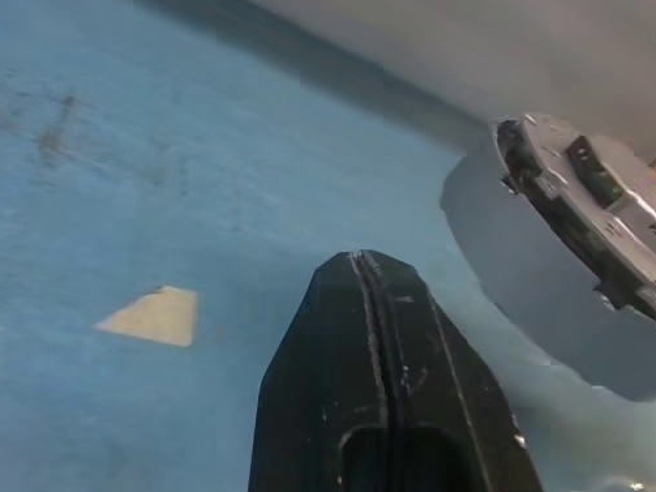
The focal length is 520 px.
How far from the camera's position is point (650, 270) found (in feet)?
0.471

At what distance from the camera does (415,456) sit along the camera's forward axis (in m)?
0.062

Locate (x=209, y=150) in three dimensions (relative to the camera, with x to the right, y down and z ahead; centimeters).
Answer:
(-6.3, -5.0, 26.6)

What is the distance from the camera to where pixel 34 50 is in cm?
24.8

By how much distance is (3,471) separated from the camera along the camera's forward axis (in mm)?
113

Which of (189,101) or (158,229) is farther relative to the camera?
(189,101)

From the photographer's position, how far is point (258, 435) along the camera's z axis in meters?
0.069

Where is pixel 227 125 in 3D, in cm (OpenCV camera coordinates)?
(-6.0, -7.1, 29.9)

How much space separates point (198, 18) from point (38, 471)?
384 millimetres

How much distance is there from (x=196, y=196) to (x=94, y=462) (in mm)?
130

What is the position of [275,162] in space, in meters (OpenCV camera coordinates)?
(-0.031, -0.049, 0.296)

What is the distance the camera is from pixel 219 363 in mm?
168

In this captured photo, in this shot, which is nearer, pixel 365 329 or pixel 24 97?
pixel 365 329

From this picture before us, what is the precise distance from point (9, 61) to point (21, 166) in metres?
0.082

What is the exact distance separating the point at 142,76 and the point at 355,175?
5.80 inches

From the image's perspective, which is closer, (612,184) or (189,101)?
(612,184)

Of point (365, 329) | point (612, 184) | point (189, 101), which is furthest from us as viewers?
point (189, 101)

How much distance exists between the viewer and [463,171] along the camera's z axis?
179 mm

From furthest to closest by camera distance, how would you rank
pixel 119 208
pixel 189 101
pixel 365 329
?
pixel 189 101
pixel 119 208
pixel 365 329

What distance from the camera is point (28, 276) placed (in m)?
0.153

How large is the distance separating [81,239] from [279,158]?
0.491 ft

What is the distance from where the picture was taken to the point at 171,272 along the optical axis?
0.187 m
